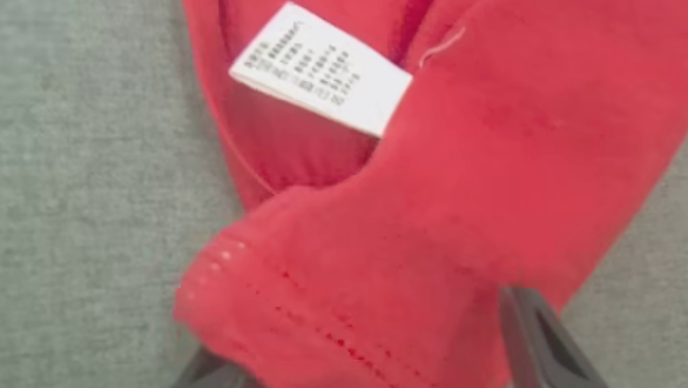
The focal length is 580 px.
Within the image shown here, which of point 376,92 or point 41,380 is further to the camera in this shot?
point 376,92

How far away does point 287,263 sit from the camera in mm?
104

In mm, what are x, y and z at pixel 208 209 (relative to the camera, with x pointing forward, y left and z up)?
(125, 29, -4)

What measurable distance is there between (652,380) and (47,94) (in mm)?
161

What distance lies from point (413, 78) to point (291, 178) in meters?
0.036

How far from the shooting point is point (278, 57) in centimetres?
13.0

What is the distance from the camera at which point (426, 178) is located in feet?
0.396

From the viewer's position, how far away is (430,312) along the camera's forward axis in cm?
11.2

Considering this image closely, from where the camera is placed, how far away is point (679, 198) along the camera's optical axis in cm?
17.0

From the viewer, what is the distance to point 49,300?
0.108m

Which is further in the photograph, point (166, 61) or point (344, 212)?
point (166, 61)

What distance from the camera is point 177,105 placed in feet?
0.442

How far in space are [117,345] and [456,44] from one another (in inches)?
3.83

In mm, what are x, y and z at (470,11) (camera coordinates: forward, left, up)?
(137, -29, 42)

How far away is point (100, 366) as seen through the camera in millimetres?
105

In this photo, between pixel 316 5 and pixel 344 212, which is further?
pixel 316 5

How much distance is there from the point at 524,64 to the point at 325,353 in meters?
0.082

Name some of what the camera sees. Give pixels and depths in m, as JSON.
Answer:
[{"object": "white care label", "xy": [321, 68], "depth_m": 0.131}]
